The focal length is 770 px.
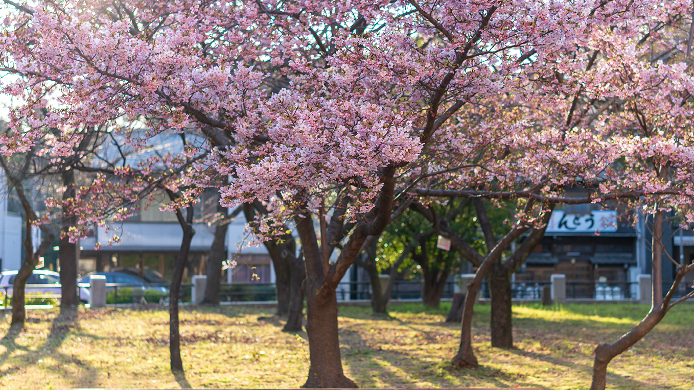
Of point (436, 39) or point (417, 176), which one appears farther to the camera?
point (436, 39)

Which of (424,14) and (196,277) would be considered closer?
(424,14)

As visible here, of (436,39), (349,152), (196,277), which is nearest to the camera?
(349,152)

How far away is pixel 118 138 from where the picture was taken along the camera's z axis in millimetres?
27910

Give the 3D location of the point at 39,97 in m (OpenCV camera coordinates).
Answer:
(-2.99, -0.95, 7.61)

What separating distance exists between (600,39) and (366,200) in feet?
11.7

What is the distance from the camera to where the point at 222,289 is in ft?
97.4

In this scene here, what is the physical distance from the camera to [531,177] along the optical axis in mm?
9983

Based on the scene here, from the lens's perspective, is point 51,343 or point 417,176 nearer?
point 417,176

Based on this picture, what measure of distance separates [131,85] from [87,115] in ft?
1.82

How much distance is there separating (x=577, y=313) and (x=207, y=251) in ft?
78.0

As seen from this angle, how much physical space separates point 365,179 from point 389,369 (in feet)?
19.9

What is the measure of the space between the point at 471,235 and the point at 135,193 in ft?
52.0

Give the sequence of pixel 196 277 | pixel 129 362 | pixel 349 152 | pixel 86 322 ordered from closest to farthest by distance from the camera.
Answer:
pixel 349 152
pixel 129 362
pixel 86 322
pixel 196 277

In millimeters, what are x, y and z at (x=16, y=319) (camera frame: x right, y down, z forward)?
(-7537, 2852, 17702)

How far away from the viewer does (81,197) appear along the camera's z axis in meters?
11.1

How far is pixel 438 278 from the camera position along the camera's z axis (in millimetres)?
27648

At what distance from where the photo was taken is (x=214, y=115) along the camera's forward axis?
26.1 feet

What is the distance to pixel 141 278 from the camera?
34921 mm

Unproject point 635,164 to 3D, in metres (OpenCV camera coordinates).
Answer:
(3.98, -0.43, 10.46)

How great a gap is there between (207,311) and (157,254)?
77.2 feet

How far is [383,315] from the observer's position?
22951 millimetres

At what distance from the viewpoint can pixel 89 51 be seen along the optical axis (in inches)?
256
